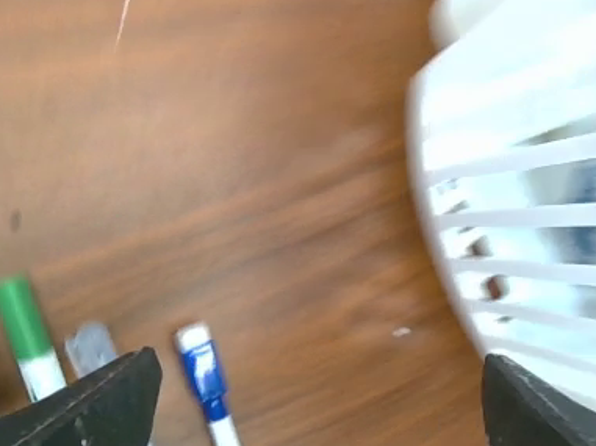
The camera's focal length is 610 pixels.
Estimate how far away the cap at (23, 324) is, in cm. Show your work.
Real span ~ 3.0 cm
Edge pixels: (7, 278), (35, 358)
Apparent span = sqrt((35 - 7)**2 + (358 - 278)**2) = 85 px
Distance from the camera = focal length * real span / apparent span = 610 * 3.0 / 85 = 21.5 cm
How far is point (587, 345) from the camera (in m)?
0.245
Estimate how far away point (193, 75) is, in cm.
25.5
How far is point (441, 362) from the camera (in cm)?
31.9
